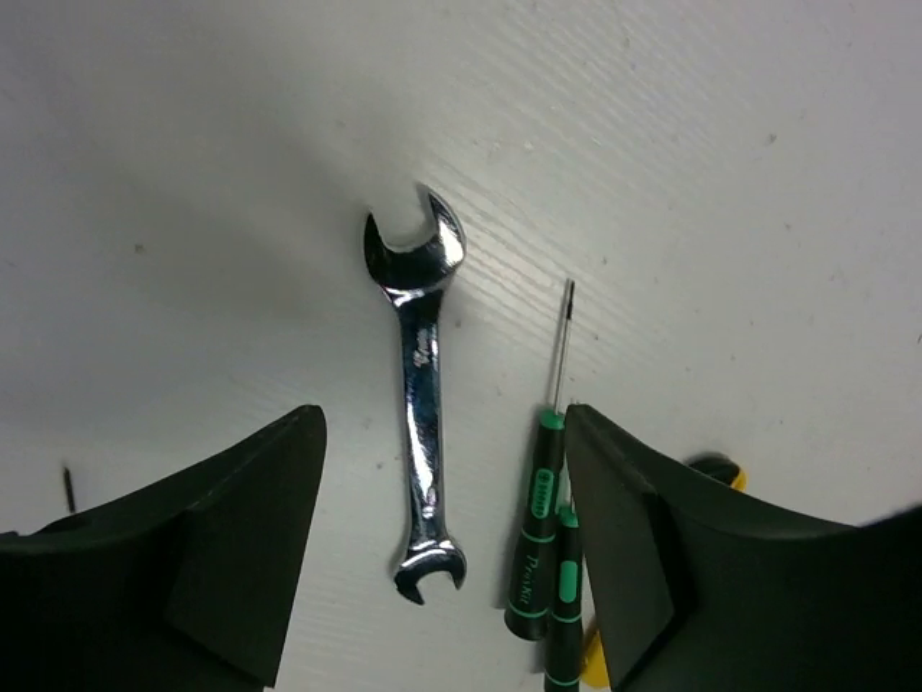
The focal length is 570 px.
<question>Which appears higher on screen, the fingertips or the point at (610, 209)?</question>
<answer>The point at (610, 209).</answer>
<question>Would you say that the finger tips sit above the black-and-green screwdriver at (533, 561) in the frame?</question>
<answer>Yes.</answer>
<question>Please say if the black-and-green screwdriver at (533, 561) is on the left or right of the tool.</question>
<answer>Right!</answer>
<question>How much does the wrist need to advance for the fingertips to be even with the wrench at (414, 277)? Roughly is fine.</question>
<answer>5cm.</answer>
